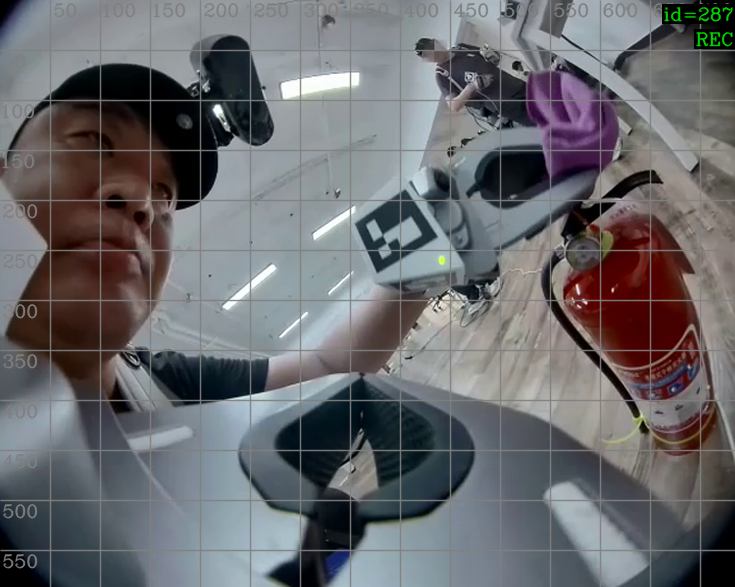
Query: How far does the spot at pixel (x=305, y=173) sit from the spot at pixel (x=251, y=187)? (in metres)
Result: 1.0
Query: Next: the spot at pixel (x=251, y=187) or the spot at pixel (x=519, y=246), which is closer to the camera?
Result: spot at pixel (x=519, y=246)
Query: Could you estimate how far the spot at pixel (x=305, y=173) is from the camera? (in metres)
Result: 2.9
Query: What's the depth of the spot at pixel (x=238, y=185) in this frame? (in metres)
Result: 2.2
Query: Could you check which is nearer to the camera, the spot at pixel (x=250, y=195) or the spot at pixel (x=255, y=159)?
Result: spot at pixel (x=255, y=159)
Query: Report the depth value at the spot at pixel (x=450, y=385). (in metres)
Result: 1.1
